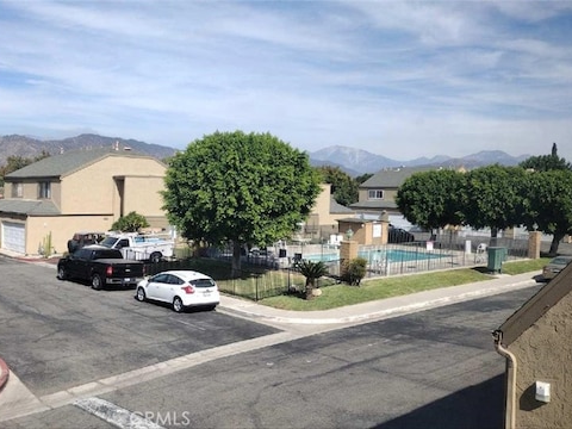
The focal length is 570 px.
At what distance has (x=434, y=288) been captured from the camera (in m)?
27.4

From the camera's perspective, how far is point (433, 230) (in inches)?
2197

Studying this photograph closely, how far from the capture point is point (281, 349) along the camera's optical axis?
16566 mm

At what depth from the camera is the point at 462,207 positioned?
47.7 metres

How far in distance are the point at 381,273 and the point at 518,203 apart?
2074 cm

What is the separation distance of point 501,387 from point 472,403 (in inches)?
57.5

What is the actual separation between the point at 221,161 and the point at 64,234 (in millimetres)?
19681

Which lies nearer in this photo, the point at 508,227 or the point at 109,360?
the point at 109,360

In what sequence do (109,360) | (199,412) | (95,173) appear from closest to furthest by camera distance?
(199,412) → (109,360) → (95,173)

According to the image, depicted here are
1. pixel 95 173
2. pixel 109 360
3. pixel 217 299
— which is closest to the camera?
pixel 109 360

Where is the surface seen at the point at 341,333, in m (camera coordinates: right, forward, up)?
(1.81, 18.88, -3.90)

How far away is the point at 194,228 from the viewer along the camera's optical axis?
1070 inches

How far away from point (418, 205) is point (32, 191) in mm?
32277

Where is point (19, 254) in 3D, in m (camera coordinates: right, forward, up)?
(-18.47, 38.54, -2.77)

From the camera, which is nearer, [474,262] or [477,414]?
[477,414]

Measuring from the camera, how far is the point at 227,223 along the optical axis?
1005 inches

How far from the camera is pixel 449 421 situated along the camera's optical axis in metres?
11.1

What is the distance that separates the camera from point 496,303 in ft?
82.4

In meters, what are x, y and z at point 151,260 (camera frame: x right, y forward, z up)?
(-7.83, 32.86, -2.68)

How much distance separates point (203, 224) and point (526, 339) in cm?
1977

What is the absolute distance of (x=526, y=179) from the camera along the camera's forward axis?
147 feet

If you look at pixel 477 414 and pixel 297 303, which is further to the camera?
pixel 297 303

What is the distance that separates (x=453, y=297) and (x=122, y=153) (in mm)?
29292
